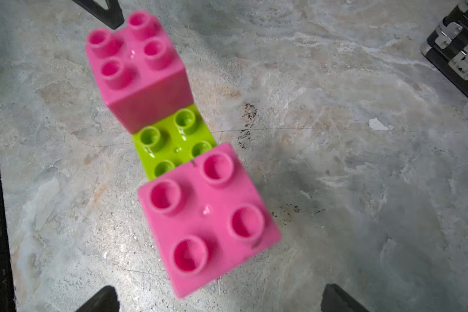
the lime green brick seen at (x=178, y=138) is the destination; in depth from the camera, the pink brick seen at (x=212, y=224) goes farther
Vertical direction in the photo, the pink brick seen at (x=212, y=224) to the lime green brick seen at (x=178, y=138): up.
